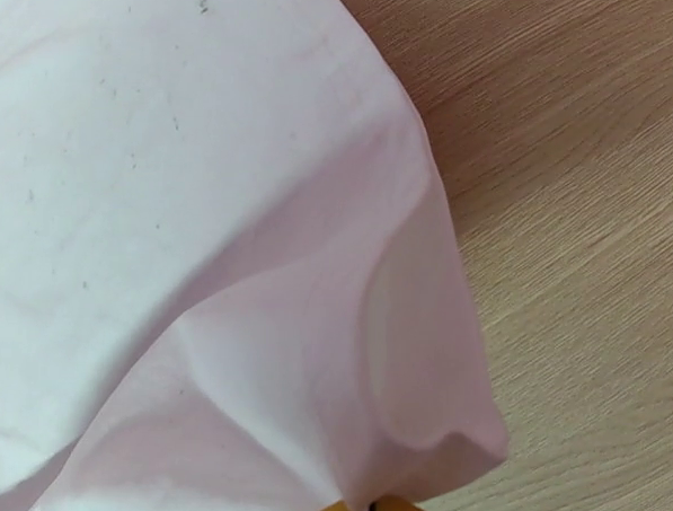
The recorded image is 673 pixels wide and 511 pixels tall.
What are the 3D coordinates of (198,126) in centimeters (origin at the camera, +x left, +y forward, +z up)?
(6.3, 20.5, 5.9)

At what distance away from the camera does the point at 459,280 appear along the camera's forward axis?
17.3cm

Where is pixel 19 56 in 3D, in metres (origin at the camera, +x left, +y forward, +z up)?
(0.226, 0.250, 0.143)

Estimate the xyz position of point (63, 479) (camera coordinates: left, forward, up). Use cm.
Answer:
(19.1, 25.4, -14.9)

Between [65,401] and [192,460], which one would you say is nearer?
[192,460]

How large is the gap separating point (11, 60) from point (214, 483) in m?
0.313

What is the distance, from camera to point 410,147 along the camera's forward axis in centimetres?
17.6

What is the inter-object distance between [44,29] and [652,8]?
1.131 feet

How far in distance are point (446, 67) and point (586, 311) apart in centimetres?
10.8

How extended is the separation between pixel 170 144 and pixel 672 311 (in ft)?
0.754

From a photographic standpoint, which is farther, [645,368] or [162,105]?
[162,105]

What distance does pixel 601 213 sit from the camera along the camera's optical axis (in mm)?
157

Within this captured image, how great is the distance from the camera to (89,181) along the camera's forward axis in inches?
8.98

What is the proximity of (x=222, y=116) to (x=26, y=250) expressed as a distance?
0.165 m

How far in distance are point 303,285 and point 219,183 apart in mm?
60

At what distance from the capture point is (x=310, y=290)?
187mm

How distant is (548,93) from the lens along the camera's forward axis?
0.160 meters

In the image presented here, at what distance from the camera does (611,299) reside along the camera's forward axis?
0.517ft

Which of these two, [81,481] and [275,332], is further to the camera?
[81,481]

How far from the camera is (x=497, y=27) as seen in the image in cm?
16.3

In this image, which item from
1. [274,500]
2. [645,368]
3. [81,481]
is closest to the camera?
[645,368]

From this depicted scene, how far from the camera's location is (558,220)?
16.2 centimetres

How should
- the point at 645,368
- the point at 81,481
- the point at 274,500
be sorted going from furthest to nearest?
the point at 81,481 → the point at 274,500 → the point at 645,368
